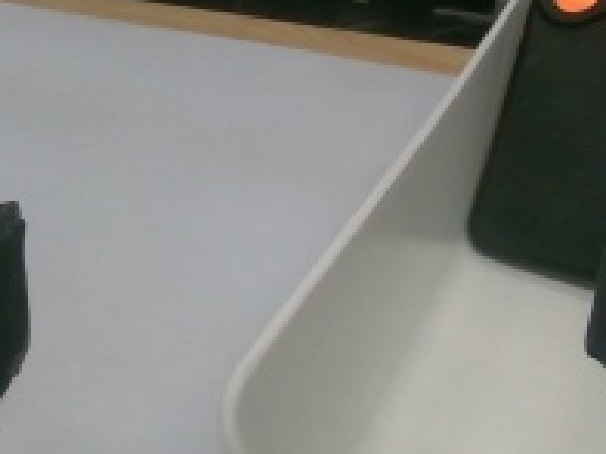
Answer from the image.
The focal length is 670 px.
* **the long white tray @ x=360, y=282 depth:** 0.178 metres
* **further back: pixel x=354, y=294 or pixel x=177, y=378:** Pixel x=177, y=378
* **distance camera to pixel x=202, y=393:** 0.238 metres
